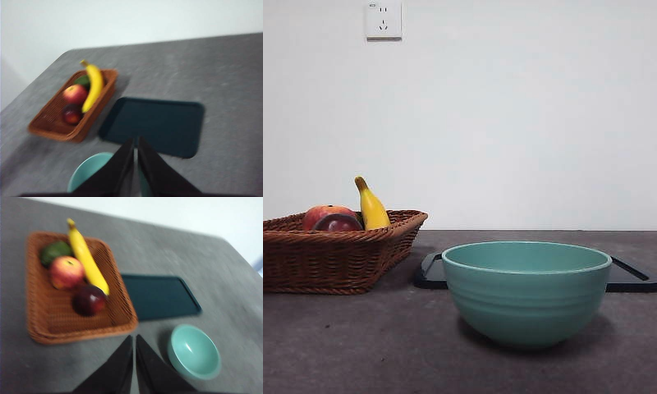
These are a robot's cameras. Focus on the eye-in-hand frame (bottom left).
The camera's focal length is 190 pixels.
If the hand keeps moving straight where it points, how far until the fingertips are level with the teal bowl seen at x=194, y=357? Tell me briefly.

Roughly 0.269 m ahead of the tips.

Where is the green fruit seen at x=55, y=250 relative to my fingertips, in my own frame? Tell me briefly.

I'd say 0.178 m to the left, 0.019 m up and 0.322 m forward.

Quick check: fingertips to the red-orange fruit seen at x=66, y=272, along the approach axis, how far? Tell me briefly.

0.265 m along the approach axis.

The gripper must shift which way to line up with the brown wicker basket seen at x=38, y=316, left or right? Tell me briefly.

The brown wicker basket seen at x=38, y=316? left.

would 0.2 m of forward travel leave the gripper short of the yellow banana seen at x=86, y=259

yes

